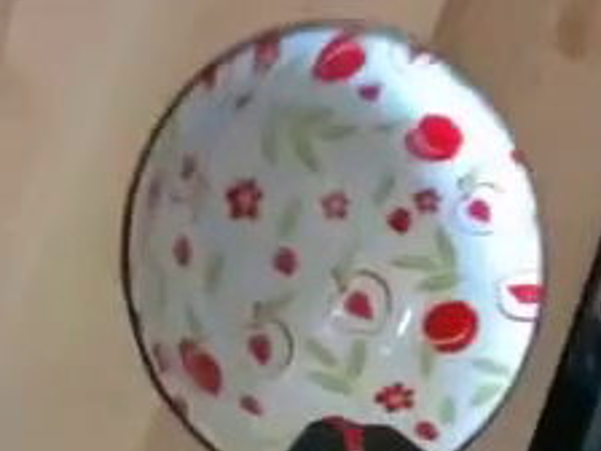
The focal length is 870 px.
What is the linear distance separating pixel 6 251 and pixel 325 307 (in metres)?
0.097

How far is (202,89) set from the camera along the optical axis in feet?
0.694

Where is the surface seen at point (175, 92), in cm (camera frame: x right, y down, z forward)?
(-3.8, -3.9, 26.6)

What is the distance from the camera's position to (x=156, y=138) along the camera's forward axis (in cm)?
20.6

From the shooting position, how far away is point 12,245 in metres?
0.243

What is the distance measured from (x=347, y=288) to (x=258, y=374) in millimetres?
43

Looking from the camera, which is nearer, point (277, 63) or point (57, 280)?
point (277, 63)

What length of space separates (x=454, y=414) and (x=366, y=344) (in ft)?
0.129

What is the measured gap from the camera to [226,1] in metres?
0.275

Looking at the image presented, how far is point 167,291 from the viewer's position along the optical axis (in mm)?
230

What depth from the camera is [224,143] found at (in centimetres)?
24.0

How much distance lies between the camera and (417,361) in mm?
261

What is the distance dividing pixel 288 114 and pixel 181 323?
0.066m

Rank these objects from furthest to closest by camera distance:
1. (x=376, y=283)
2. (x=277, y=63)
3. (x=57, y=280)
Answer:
(x=376, y=283), (x=57, y=280), (x=277, y=63)

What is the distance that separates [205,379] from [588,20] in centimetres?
20.2

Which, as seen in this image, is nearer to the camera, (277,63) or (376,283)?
(277,63)

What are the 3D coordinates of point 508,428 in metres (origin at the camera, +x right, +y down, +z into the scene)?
(0.074, 0.072, 0.304)

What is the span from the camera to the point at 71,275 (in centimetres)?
24.9

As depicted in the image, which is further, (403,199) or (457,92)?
(403,199)

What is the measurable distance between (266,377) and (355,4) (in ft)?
0.413

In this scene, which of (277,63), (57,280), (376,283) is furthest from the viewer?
(376,283)

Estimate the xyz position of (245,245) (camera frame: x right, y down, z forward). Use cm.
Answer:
(-1.7, 0.7, 27.0)

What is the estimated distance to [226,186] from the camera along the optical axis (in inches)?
10.05
